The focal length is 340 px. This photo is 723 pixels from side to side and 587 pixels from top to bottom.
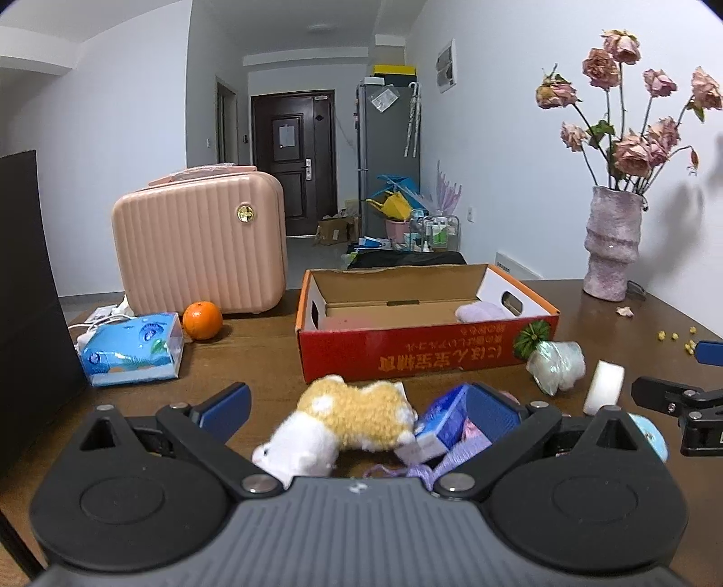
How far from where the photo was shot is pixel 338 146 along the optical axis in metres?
4.40

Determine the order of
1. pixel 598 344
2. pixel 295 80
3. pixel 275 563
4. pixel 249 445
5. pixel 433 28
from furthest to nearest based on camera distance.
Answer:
pixel 295 80, pixel 433 28, pixel 598 344, pixel 249 445, pixel 275 563

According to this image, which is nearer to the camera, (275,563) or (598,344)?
(275,563)

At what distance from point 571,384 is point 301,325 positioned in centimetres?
31.1

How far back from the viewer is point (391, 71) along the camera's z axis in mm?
2657

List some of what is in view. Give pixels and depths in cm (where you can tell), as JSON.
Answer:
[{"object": "pink suitcase", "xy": [201, 249], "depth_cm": 49.3}, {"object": "lilac towel", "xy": [481, 312]}, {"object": "white foam disc", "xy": [603, 393], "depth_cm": 26.7}, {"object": "blue packet", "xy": [445, 418], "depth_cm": 24.8}, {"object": "open red cardboard box", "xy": [425, 357], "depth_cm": 38.0}, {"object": "blue tissue pack", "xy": [133, 355], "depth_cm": 34.9}]

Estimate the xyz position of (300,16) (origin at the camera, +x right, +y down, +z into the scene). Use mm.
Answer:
(-616, -2948, 2504)

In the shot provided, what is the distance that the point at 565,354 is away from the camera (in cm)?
32.0

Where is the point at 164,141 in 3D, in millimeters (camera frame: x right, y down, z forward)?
(-1584, -1304, 2181)

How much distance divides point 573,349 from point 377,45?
12.832 feet

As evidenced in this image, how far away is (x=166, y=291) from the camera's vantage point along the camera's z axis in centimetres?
51.1

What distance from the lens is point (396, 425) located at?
249 mm

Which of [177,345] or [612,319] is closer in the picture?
[177,345]

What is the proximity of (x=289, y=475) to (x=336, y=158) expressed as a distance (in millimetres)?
4764

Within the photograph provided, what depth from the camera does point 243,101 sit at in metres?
3.73

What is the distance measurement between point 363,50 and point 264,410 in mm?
4747

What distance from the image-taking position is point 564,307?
1.867ft

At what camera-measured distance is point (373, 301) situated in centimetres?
59.1
